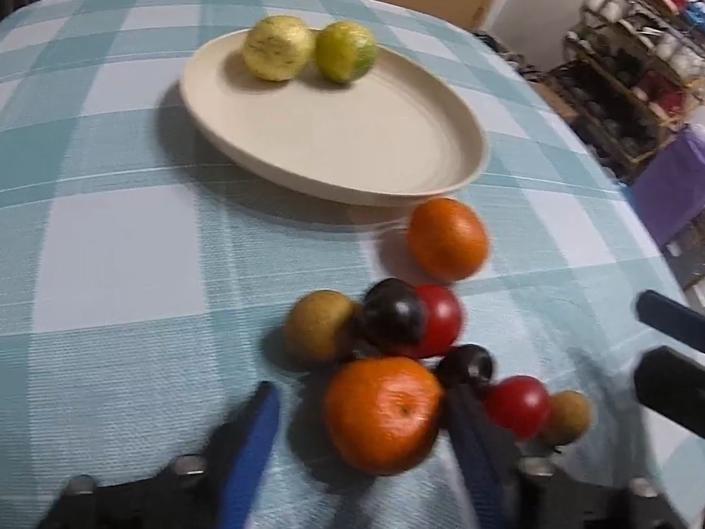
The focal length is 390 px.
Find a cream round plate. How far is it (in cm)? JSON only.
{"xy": [391, 137], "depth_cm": 24.4}
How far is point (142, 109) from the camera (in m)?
0.195
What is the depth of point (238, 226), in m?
0.173
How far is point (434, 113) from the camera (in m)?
0.270
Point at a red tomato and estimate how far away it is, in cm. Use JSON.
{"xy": [516, 403], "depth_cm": 13.6}
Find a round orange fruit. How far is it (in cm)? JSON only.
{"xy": [384, 403], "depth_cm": 11.4}
